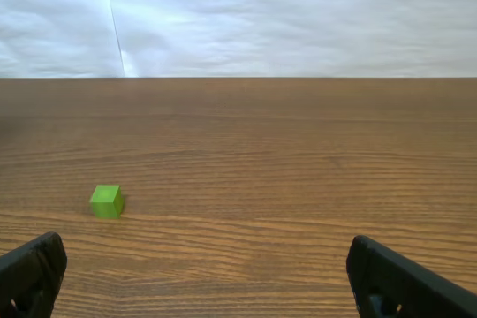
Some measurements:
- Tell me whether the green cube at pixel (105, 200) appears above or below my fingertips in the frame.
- Above.
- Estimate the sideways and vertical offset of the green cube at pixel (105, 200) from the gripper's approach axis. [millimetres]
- Left by 112 millimetres, then down by 113 millimetres.
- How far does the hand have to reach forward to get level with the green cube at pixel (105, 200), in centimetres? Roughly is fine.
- Around 18 centimetres.
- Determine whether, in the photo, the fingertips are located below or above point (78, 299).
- Above.
